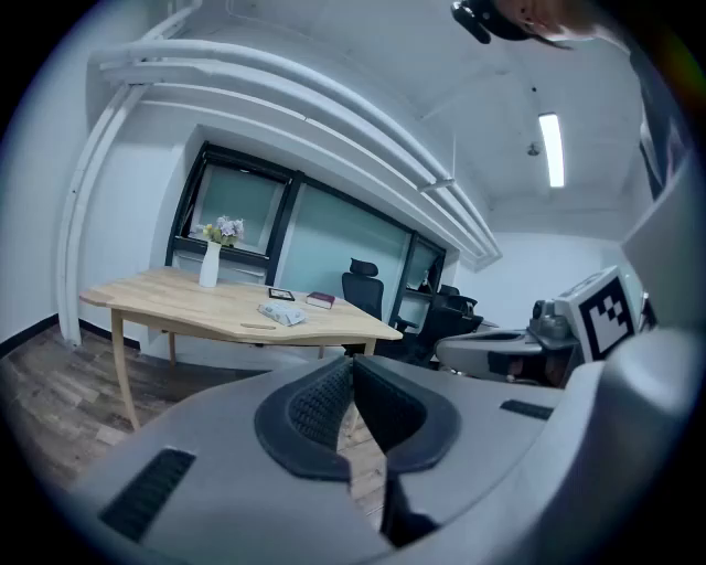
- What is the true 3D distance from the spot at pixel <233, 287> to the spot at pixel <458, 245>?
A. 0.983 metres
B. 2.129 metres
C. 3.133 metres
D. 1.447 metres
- C
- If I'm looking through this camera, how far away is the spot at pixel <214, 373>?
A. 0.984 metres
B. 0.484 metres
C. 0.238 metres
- A
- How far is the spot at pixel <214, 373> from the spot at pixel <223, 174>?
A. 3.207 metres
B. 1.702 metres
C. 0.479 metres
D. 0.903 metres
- B
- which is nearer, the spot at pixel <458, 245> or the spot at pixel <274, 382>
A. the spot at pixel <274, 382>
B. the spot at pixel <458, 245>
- A
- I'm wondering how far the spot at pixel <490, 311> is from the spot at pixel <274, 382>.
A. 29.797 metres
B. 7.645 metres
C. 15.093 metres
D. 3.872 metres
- D
